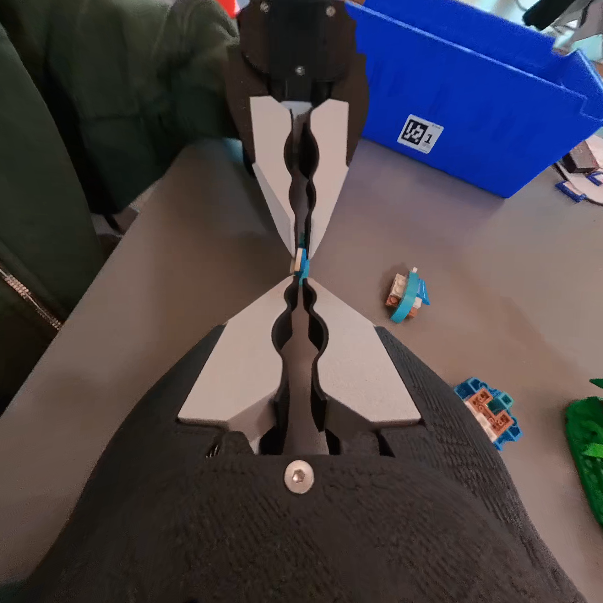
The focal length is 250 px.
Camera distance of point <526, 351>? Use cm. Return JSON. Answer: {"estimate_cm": 20.4}
